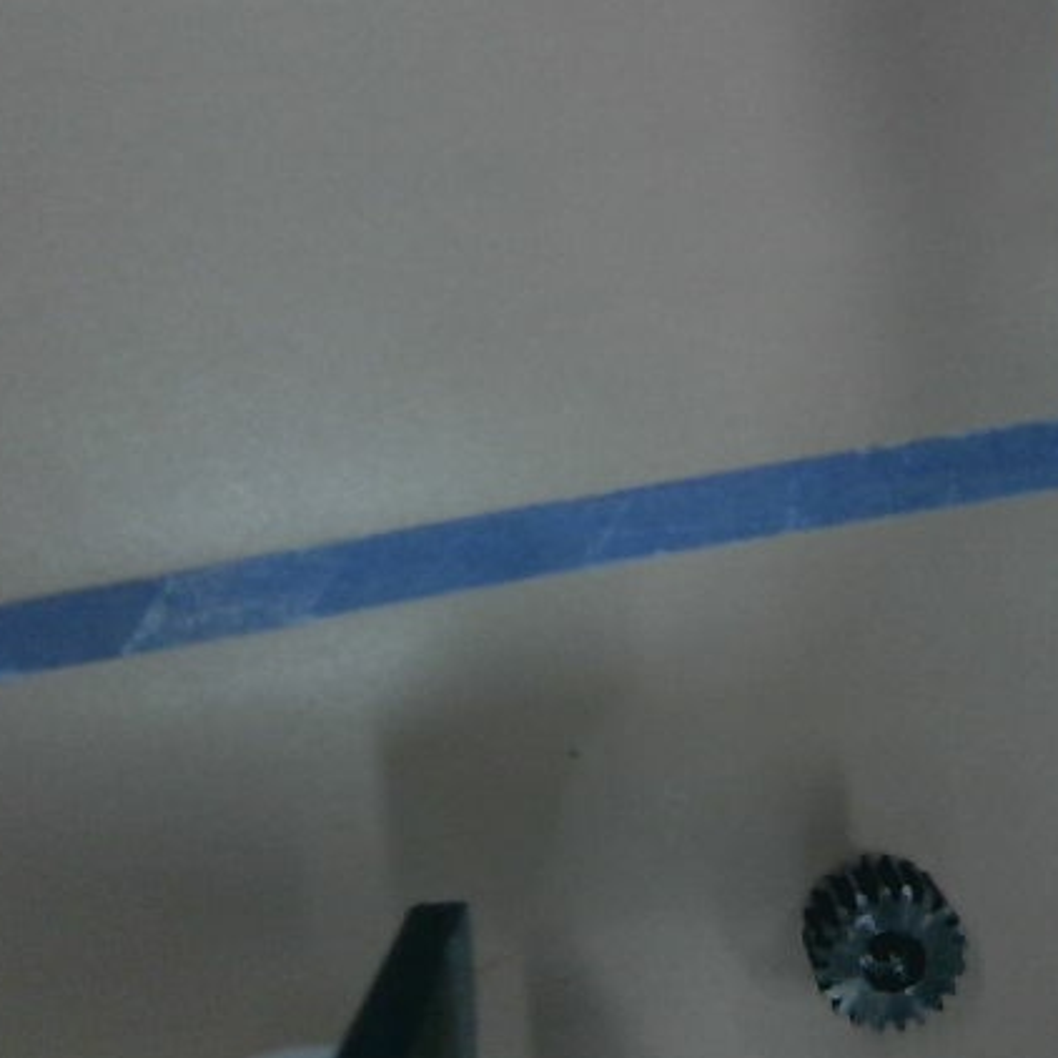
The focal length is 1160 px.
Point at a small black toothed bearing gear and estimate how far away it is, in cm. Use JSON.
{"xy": [881, 933], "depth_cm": 16.4}
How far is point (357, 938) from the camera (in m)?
0.166
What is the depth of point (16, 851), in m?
0.161
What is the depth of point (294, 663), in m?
0.160
